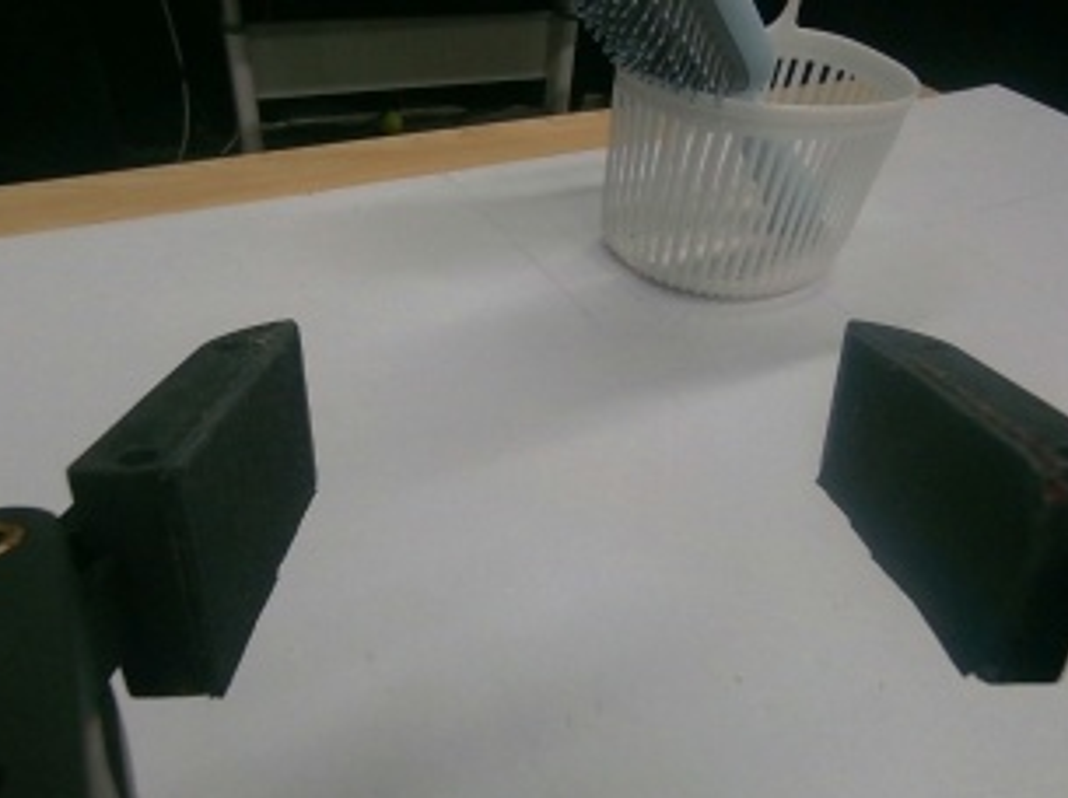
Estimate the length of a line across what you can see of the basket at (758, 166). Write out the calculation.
Physical size ≈ 12.9 cm
Opposite edges: (615, 92), (860, 211)
Size in the image = √((860 − 615)² + (211 − 92)²) = 272 px
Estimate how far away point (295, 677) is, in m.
0.203
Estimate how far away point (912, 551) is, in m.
0.092
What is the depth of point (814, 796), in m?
0.195
